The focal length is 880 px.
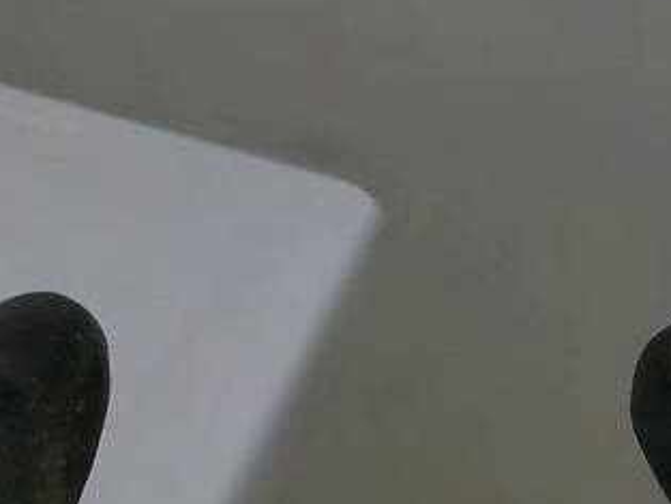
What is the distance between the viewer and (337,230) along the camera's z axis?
0.354 meters

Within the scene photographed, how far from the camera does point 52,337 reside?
0.290 feet

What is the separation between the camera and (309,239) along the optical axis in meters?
0.347

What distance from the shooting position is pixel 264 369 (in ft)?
0.934

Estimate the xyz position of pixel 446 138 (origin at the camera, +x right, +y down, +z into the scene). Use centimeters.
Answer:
(6.2, -6.3, 49.1)

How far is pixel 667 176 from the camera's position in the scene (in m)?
0.475

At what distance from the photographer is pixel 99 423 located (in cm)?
9.7

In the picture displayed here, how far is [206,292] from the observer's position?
0.312 metres

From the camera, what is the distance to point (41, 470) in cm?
7.9

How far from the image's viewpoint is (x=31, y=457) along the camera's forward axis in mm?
75
